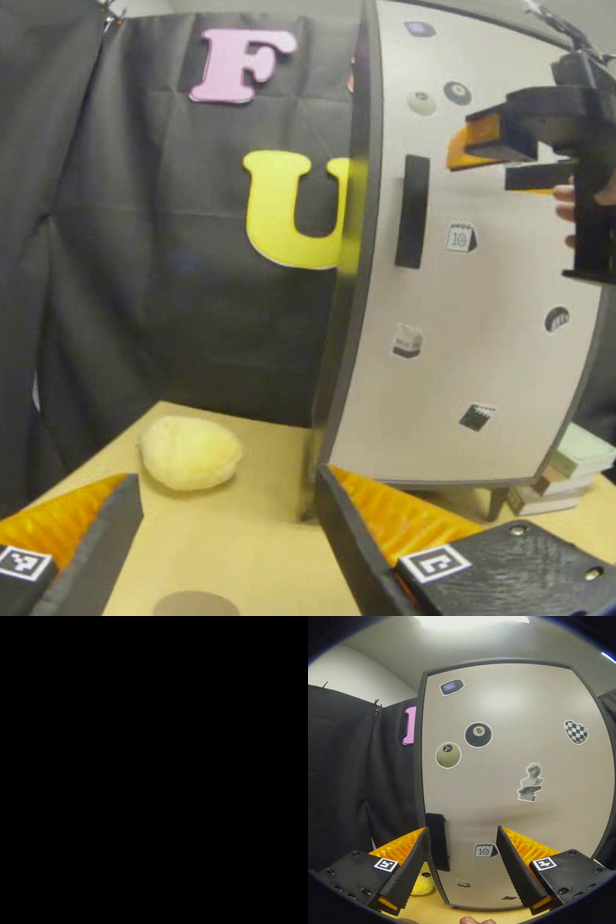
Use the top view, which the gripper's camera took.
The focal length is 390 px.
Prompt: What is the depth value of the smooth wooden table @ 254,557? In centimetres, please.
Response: 45.9 cm

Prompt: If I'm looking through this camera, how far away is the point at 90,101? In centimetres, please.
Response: 84.4 cm

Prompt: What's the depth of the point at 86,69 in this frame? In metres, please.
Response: 0.808 m

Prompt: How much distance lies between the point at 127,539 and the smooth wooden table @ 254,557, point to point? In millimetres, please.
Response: 474 mm

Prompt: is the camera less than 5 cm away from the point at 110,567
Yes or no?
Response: no

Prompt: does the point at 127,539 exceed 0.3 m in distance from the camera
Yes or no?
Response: no

